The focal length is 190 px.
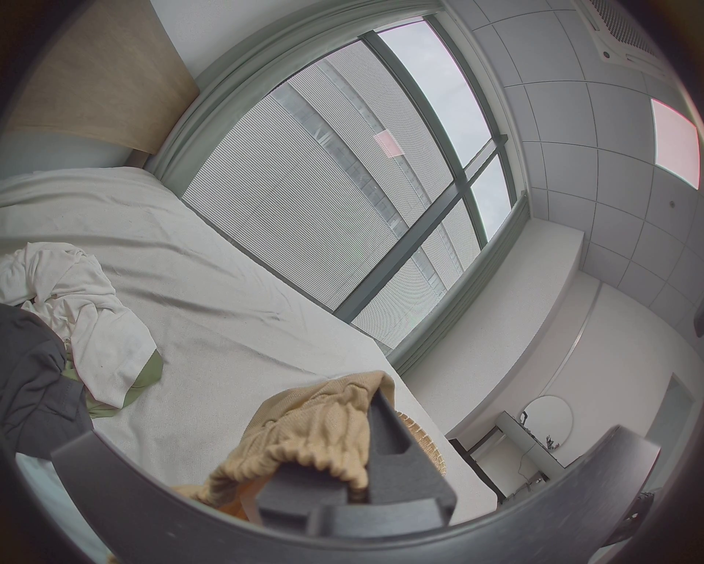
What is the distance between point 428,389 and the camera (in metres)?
1.680

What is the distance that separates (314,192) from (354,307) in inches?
33.67

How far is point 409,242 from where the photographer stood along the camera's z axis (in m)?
1.443

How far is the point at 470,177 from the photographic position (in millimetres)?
1393

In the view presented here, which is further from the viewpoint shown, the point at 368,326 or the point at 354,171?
the point at 368,326

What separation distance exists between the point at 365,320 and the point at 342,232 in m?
0.727

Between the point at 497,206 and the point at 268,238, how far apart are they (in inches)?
93.43

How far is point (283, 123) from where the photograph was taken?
860 mm

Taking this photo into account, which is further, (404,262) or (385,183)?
(404,262)

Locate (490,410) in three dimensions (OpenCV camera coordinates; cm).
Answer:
(159.4, 147.0, 159.1)

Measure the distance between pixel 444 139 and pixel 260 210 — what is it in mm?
1523

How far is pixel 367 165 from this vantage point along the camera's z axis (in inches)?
45.57

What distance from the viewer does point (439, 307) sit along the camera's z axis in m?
1.746

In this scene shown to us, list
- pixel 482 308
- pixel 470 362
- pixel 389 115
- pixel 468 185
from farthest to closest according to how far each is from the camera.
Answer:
pixel 482 308
pixel 470 362
pixel 468 185
pixel 389 115

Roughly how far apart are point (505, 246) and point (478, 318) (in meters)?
0.905

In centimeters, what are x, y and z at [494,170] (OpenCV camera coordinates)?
(155.4, -119.5, 155.9)

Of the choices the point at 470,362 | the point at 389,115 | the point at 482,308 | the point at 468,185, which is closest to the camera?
the point at 389,115

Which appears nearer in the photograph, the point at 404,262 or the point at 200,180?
the point at 200,180

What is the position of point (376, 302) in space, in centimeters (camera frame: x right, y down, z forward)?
(20.9, 16.4, 152.9)

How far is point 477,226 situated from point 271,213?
195.0 centimetres

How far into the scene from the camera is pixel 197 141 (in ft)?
2.043

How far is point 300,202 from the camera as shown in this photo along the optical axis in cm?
109.3

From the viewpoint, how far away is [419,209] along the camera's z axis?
147.1 cm
